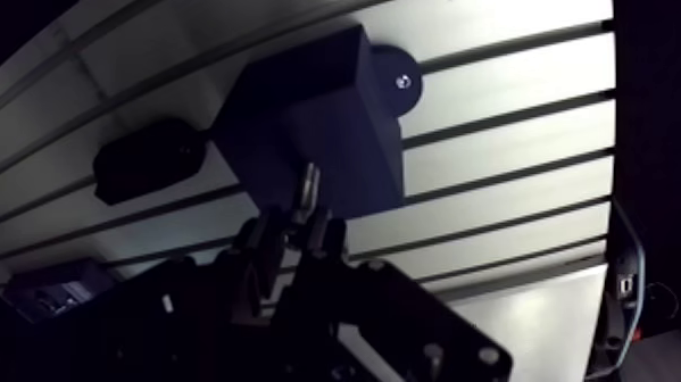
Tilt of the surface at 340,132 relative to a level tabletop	0°
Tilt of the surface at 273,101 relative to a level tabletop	89°
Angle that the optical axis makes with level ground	47°
